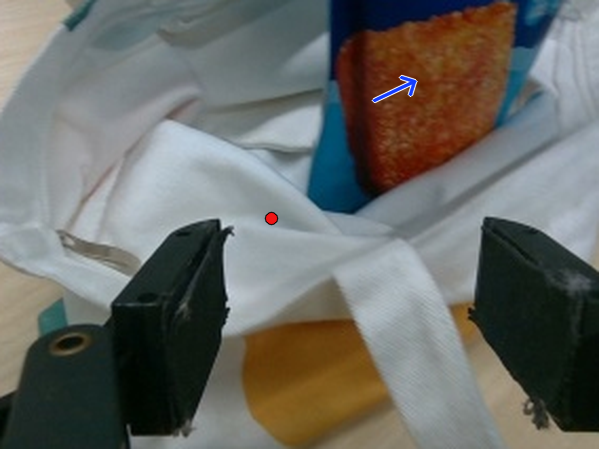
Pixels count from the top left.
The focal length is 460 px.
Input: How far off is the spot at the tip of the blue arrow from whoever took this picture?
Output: approx. 15.5 centimetres
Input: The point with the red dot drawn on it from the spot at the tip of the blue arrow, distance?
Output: approx. 7.2 centimetres
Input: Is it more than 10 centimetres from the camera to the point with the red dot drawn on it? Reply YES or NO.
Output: YES
